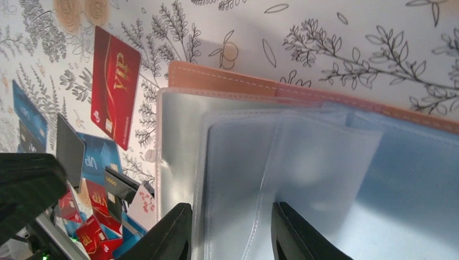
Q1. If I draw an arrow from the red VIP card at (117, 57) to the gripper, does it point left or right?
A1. right

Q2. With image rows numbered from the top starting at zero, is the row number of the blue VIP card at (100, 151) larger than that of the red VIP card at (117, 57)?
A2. yes

